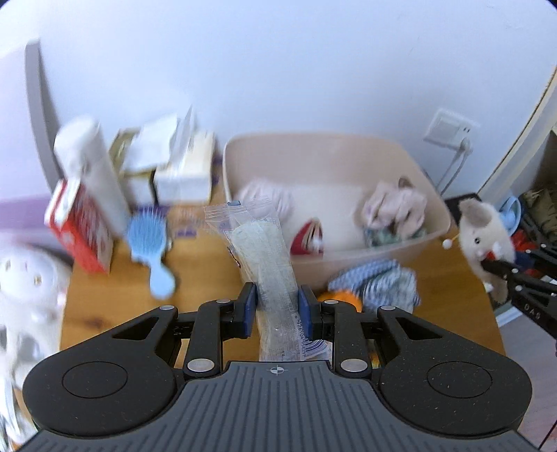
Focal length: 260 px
depth to the red carton @ (82, 236) (centimetres):
25
the wooden counter @ (195, 278) distance to camera (centimetres):
34
the blue hairbrush @ (151, 250) distance to camera (centimetres):
33
